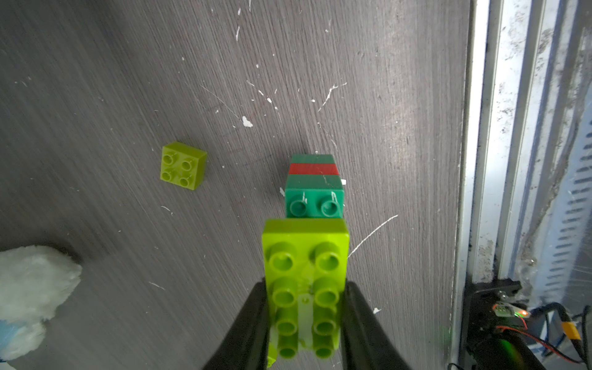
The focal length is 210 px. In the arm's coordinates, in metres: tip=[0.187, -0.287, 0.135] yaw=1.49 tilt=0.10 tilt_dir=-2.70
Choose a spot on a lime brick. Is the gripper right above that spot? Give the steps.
Lime brick: at (305, 256)
Spot straight below the gripper: (301, 295)
Error right in the picture ≈ 0.002 m
Error up in the picture ≈ 0.033 m
Picture right, in the arm's axes = (cos(yaw), sin(yaw)) = (cos(1.49), sin(1.49)) = (0.081, 0.997)
Picture up, in the arm's axes = (-sin(yaw), cos(yaw)) = (-0.997, 0.081)
Move = error right × picture right + error up × picture up = 0.002 × (0.081, 0.997) + 0.033 × (-0.997, 0.081) = (-0.033, 0.005) m
New position = tip + move = (0.187, -0.287) + (-0.033, 0.005) = (0.154, -0.282) m
Distance to move = √((-0.033)² + 0.005²) = 0.033 m
Lined up (within 0.02 m)? 0.033 ≥ 0.02, so no
